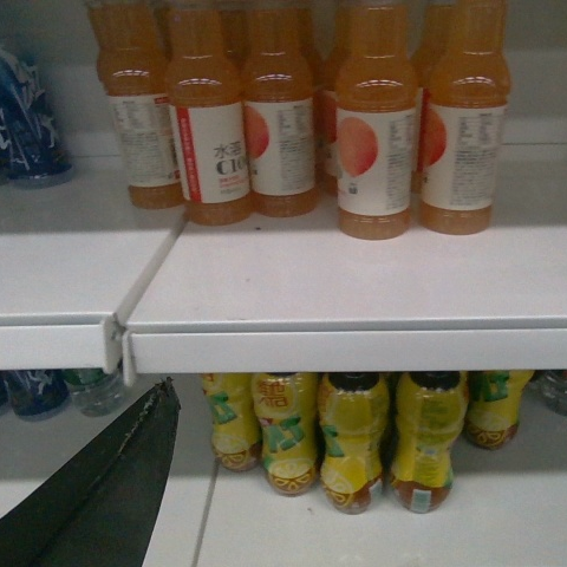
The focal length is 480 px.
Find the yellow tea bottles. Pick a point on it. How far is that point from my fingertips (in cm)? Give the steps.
Where the fingertips would meet: pixel (370, 403), depth ≈ 10.0 cm
Yellow tea bottles: pixel (353, 444), depth ≈ 44.3 cm
Ahead = object depth - fingertip depth = 44.3 - 10.0 = 34.3 cm
Right of the fingertips ≈ 1.4 cm
Down from the fingertips ≈ 11.7 cm
Straight-line distance = √(ahead² + right² + down²) = √(34.3² + 1.4² + 11.7²) = 36.3 cm
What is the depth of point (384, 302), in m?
0.323
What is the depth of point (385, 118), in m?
0.352
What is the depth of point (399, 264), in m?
0.370
